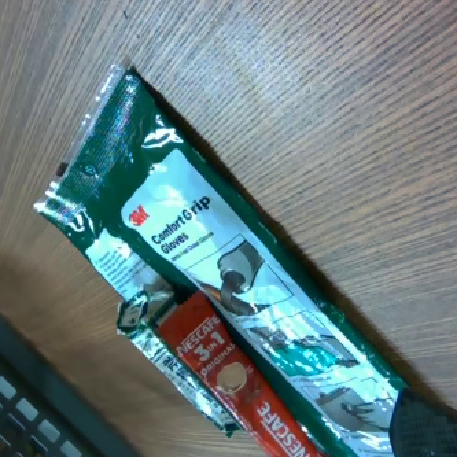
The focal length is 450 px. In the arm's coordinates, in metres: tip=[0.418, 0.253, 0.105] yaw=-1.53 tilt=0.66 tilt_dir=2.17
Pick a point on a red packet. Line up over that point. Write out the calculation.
Red packet: pixel (195, 335)
Spot straight below the gripper: (348, 161)
Error right in the image ≈ -0.045 m
Error up in the image ≈ -0.112 m
Image right, in the arm's axes = (cos(yaw), sin(yaw)) = (cos(-1.53), sin(-1.53)) = (0.041, -0.999)
Image up, in the arm's axes = (-sin(yaw), cos(yaw)) = (0.999, 0.041)
Move = error right * image right + error up * image up = -0.045 * (0.041, -0.999) + (-0.112) * (0.999, 0.041) = (-0.114, 0.040) m
Goal = tip + move = (0.418, 0.253) + (-0.114, 0.040) = (0.304, 0.293) m
Distance to move = sqrt((-0.114)^2 + 0.040^2) = 0.121 m
Already lined up (within 0.02 m)? 0.121 >= 0.02, so no
